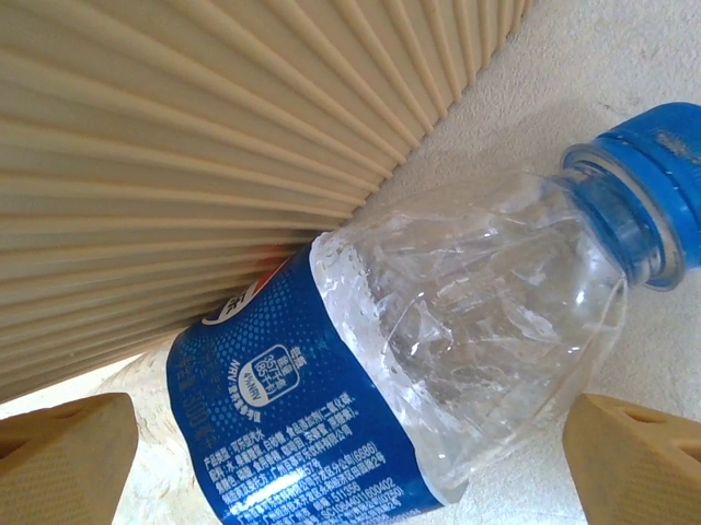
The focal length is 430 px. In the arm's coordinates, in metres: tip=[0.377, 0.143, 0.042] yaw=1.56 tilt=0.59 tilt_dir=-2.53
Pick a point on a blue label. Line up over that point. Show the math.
Blue label: pixel (296, 440)
Where the gripper would land: (351, 415)
Offset right in the picture ≈ -0.004 m
Offset up in the picture ≈ 0.001 m
Picture right, in the arm's axes = (cos(yaw), sin(yaw)) = (cos(1.56), sin(1.56)) = (0.011, 1.000)
Picture up, in the arm's axes = (-sin(yaw), cos(yaw)) = (-1.000, 0.011)
Move = offset right · picture right + offset up · picture up = -0.004 · (0.011, 1.000) + 0.001 · (-1.000, 0.011) = (-0.001, -0.004) m
Target = tip + move = (0.377, 0.143) + (-0.001, -0.004) = (0.376, 0.139) m
Distance to move = √((-0.001)² + (-0.004)²) = 0.004 m
Lined up before the move (within 0.02 m)? 0.004 < 0.02, so yes
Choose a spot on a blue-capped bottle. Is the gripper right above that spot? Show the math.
Blue-capped bottle: pixel (344, 394)
Where the gripper would land: (351, 415)
Offset right in the picture ≈ 0.005 m
Offset up in the picture ≈ 0.010 m
Picture right, in the arm's axes = (cos(yaw), sin(yaw)) = (cos(1.56), sin(1.56)) = (0.011, 1.000)
Picture up, in the arm's axes = (-sin(yaw), cos(yaw)) = (-1.000, 0.011)
Move = offset right · picture right + offset up · picture up = 0.005 · (0.011, 1.000) + 0.010 · (-1.000, 0.011) = (-0.010, 0.005) m
Target = tip + move = (0.377, 0.143) + (-0.010, 0.005) = (0.367, 0.148) m
Distance to move = √((-0.010)² + 0.005²) = 0.011 m
Lined up (within 0.02 m)? 0.011 < 0.02, so yes
